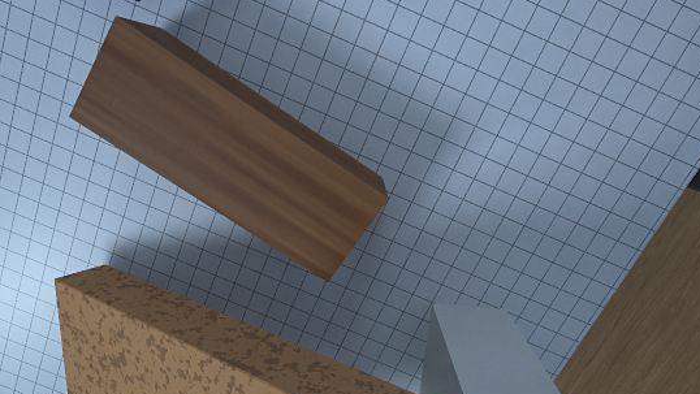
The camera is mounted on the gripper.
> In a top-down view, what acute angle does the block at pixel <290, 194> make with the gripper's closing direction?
33 deg
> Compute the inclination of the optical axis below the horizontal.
77 deg
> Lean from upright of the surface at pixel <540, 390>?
0 deg
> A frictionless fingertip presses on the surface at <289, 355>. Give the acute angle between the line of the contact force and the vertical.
90 deg
